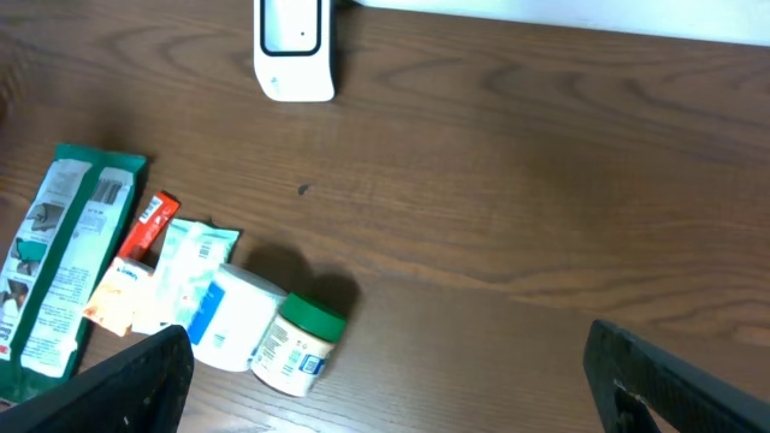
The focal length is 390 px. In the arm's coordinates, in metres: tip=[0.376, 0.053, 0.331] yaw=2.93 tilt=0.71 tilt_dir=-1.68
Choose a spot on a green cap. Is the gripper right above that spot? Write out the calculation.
Green cap: at (303, 312)
Where the gripper would land: (410, 334)
Offset right in the picture ≈ -0.100 m
Offset up in the picture ≈ 0.021 m
Picture right, in the arm's axes = (cos(yaw), sin(yaw)) = (cos(2.93), sin(2.93)) = (-0.978, 0.210)
Picture up, in the arm's axes = (-sin(yaw), cos(yaw)) = (-0.210, -0.978)
Move = offset right · picture right + offset up · picture up = -0.100 · (-0.978, 0.210) + 0.021 · (-0.210, -0.978) = (0.093, -0.042) m
New position = tip + move = (0.376, 0.053) + (0.093, -0.042) = (0.469, 0.011) m
Distance to move = √(0.093² + (-0.042)²) = 0.102 m
Lined up (within 0.02 m)? 0.102 ≥ 0.02, so no
